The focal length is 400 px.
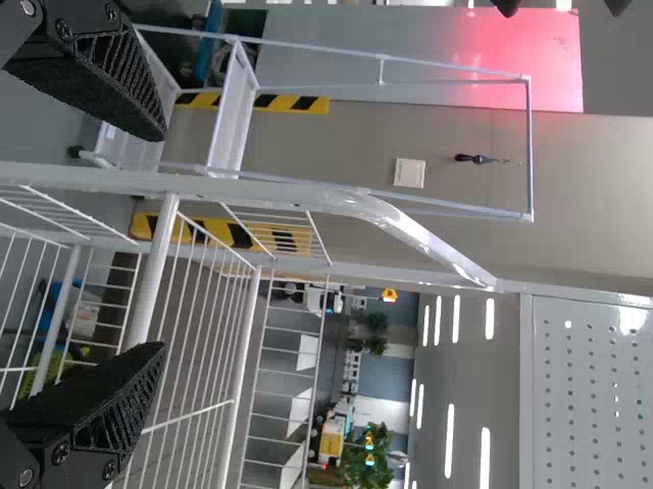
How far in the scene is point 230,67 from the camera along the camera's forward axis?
1.469 metres

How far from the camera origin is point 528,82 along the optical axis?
4.885ft

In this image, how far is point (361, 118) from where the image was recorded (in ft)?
5.729

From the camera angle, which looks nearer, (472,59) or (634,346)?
(634,346)

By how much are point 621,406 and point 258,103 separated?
5.629 feet

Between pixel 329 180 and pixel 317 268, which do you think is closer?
pixel 317 268

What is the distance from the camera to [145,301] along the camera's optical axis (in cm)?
28.7

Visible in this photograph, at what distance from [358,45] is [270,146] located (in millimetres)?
654

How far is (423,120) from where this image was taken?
67.28 inches

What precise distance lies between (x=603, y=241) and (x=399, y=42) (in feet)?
4.009

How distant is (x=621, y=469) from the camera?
0.442 metres

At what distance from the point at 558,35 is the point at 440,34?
52.0cm

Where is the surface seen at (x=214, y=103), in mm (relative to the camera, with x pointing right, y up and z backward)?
(-508, 630, -1829)

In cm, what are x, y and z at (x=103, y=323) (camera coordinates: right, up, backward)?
(-30.8, -11.5, -55.2)

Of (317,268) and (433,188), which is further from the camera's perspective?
(433,188)

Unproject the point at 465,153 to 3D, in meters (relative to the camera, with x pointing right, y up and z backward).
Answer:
(0.574, 0.359, -1.641)

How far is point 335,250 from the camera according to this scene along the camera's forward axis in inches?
63.53

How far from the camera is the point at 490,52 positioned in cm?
179.7

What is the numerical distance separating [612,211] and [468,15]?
1.093 metres

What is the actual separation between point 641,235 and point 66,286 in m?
1.789

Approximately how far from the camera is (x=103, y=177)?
31.3 centimetres
